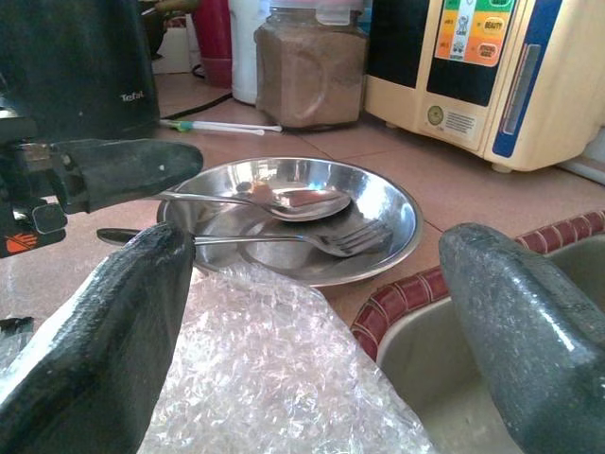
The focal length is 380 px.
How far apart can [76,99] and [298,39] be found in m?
0.224

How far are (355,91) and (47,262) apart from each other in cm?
35.6

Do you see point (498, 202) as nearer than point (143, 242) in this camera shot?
No

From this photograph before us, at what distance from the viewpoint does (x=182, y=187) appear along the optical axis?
25.2 centimetres

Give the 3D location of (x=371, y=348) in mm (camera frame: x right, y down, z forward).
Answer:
(37, 65, 193)

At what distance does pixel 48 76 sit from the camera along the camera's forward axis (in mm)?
327

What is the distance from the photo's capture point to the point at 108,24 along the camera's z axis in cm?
34.0

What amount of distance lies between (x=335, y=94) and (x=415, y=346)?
0.302 metres

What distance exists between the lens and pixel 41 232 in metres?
0.161

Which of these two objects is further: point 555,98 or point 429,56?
point 429,56

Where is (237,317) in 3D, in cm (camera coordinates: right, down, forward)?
(-2.4, 3.7, 14.5)

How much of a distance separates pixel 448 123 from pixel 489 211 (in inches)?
4.16

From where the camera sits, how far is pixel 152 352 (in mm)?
70

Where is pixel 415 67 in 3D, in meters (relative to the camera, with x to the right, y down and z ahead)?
(0.118, -0.156, 0.385)

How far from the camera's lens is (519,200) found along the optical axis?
32.3 centimetres

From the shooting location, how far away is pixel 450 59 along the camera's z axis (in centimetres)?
34.7

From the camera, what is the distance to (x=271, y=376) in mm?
124

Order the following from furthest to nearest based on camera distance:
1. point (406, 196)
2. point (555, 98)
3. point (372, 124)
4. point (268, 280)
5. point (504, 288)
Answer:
point (372, 124) > point (555, 98) > point (406, 196) > point (268, 280) > point (504, 288)

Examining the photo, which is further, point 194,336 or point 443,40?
point 443,40

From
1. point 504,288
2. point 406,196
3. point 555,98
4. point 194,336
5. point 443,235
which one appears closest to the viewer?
point 504,288

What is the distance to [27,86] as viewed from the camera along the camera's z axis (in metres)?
0.325

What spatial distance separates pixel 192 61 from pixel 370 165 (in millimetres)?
529

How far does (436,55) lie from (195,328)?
1.114ft
